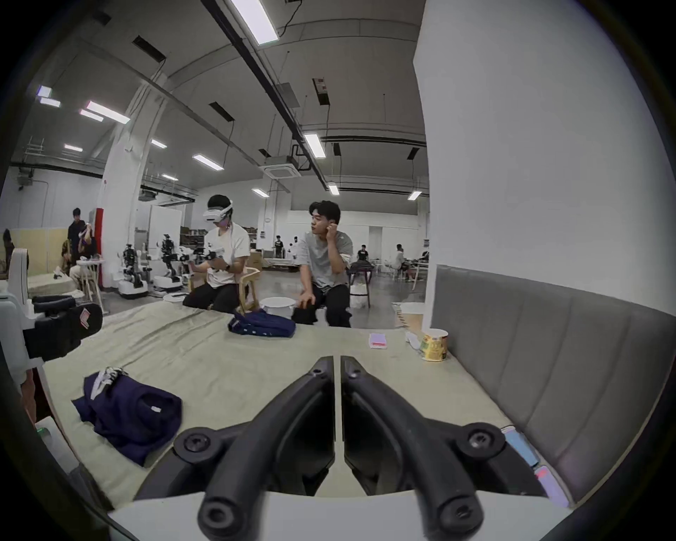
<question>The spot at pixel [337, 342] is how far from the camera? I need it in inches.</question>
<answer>About 35.1 in.</answer>
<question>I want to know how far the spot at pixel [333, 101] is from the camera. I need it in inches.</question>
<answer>171.5 in or so.</answer>
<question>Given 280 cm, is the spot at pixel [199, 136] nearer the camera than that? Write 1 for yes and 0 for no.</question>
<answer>0</answer>
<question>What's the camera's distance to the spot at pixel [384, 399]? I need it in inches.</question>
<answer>I'd say 2.6 in.</answer>
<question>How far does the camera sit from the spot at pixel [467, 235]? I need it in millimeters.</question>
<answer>846 mm or so.</answer>
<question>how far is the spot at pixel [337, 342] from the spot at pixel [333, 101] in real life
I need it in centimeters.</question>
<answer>Roughly 618.9 cm in a straight line.</answer>
